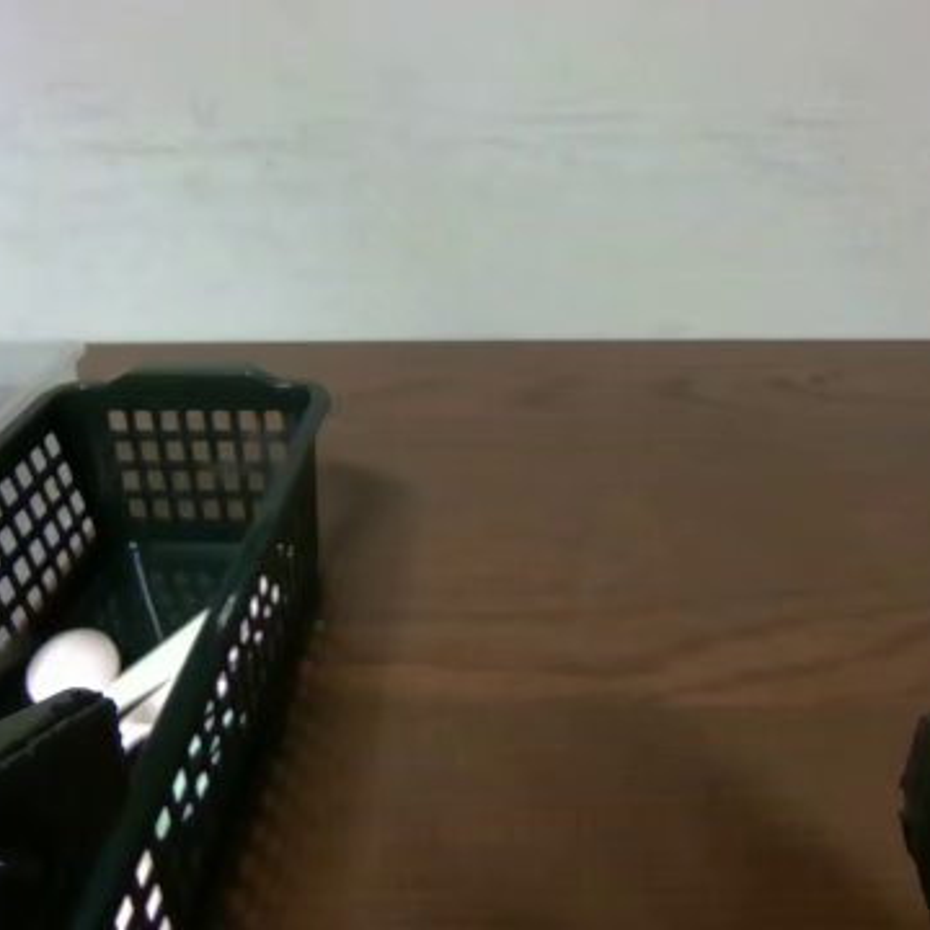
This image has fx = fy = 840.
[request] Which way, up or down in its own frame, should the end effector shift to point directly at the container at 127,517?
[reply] In the gripper's own frame, pointing straight at the container at 127,517 requires the gripper to move down.
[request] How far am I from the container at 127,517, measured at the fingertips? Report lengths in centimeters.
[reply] The fingertips are 35.2 centimeters from the container at 127,517.
